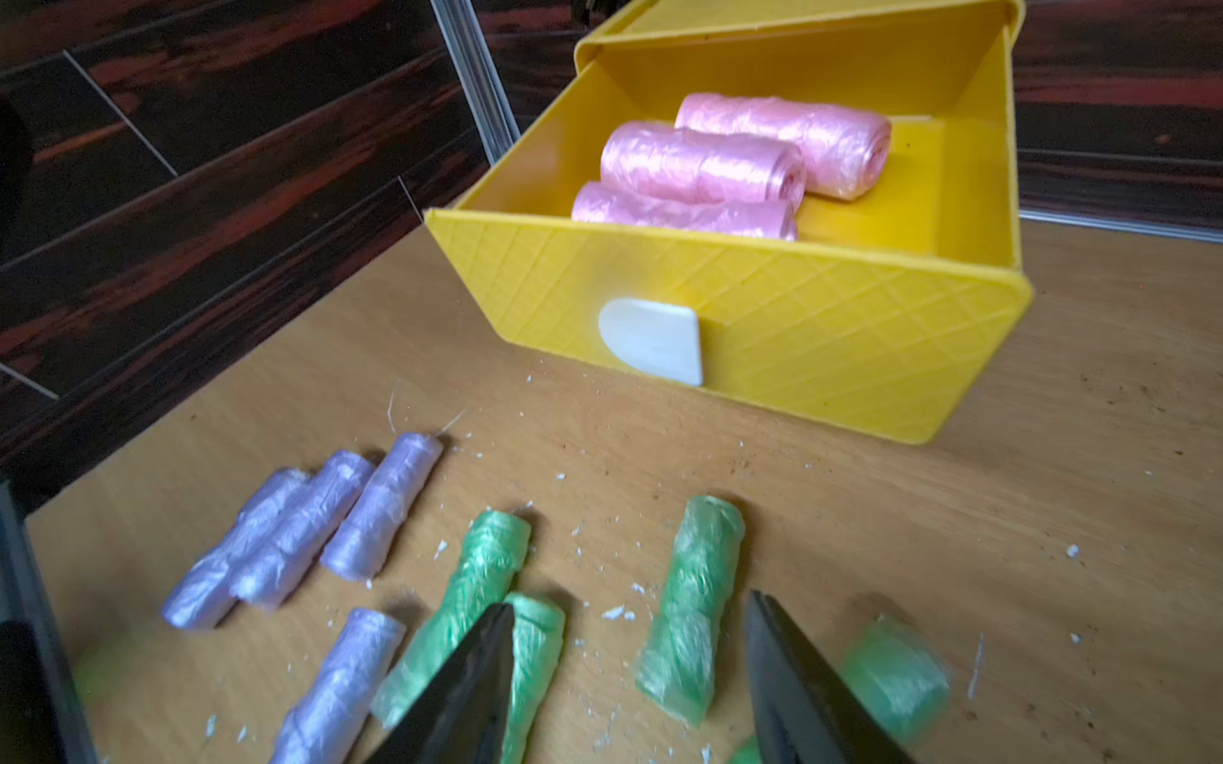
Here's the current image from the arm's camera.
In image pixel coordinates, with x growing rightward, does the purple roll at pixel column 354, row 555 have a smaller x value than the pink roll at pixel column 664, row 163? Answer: yes
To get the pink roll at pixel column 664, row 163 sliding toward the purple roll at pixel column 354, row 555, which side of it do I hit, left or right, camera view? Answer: right
